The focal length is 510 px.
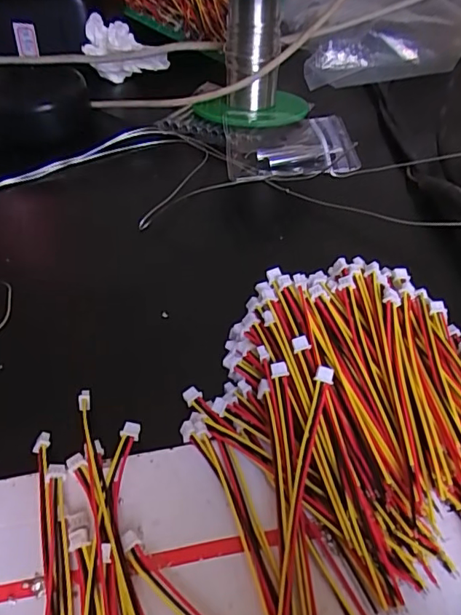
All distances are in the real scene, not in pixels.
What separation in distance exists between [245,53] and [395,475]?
8.78 inches

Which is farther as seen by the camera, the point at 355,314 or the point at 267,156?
the point at 267,156

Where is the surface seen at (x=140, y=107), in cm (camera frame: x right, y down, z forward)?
(-5.4, -12.1, 30.4)

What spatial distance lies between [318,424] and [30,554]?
0.274 ft

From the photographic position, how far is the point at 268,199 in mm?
268

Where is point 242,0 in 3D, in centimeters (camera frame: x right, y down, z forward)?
(0.6, -15.3, 24.6)

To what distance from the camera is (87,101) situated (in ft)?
1.010

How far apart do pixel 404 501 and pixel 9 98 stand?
270mm

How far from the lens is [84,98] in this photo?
12.02 inches

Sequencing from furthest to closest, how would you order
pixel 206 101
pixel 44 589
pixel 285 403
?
1. pixel 206 101
2. pixel 285 403
3. pixel 44 589

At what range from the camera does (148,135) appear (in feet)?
0.919

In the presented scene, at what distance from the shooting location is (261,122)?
27.6 cm

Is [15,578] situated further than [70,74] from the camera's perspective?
No

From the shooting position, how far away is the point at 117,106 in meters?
0.309

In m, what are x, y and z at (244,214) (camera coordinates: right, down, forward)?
(0.008, -0.054, 0.295)

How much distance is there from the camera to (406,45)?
0.289m

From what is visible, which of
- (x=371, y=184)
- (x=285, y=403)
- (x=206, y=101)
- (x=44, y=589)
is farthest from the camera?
(x=206, y=101)

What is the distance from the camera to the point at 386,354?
0.155 m

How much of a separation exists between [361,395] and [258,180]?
5.44 inches

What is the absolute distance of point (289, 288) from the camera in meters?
0.168

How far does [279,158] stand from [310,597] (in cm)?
20.0
